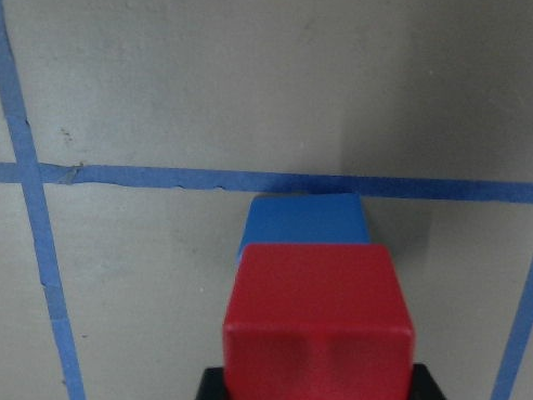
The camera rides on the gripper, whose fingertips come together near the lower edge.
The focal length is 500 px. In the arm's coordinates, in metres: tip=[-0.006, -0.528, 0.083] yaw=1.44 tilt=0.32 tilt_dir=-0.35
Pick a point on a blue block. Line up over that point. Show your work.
Blue block: pixel (307, 219)
Spot straight below the gripper: (314, 396)
Gap right in the picture ~ -0.003 m
Gap up in the picture ~ 0.034 m
Picture right, in the arm's axes = (cos(yaw), sin(yaw)) = (cos(1.44), sin(1.44)) = (0.130, 0.991)
Picture up, in the arm's axes = (-sin(yaw), cos(yaw)) = (-0.991, 0.130)
Move = gap right * picture right + gap up * picture up = -0.003 * (0.130, 0.991) + 0.034 * (-0.991, 0.130) = (-0.034, 0.001) m
Goal = tip + move = (-0.006, -0.528) + (-0.034, 0.001) = (-0.040, -0.527) m
Distance to move = sqrt((-0.034)**2 + 0.001**2) = 0.034 m
Lined up to begin with (within 0.02 m)? 0.034 >= 0.02, so no
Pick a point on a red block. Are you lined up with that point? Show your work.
Red block: pixel (319, 331)
Spot straight below the gripper: (314, 396)
Gap right in the picture ~ 0.000 m
Gap up in the picture ~ 0.036 m
Picture right, in the arm's axes = (cos(yaw), sin(yaw)) = (cos(1.44), sin(1.44)) = (0.130, 0.991)
Picture up, in the arm's axes = (-sin(yaw), cos(yaw)) = (-0.991, 0.130)
Move = gap right * picture right + gap up * picture up = 0.000 * (0.130, 0.991) + 0.036 * (-0.991, 0.130) = (-0.036, 0.005) m
Goal = tip + move = (-0.006, -0.528) + (-0.036, 0.005) = (-0.042, -0.523) m
Distance to move = sqrt((-0.036)**2 + 0.005**2) = 0.036 m
Lined up (within 0.02 m)? 0.036 >= 0.02, so no
